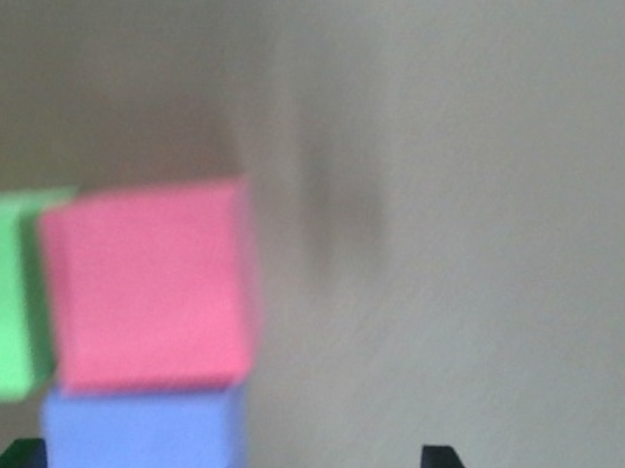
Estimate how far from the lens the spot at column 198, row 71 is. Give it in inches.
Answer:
10 inches
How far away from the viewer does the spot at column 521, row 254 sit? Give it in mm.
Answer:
253 millimeters
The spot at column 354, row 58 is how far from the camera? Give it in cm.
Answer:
24 centimeters
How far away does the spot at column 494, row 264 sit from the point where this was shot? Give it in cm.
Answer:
25 centimeters
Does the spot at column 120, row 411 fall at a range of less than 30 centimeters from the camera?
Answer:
yep
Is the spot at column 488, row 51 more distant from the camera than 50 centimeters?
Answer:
nope
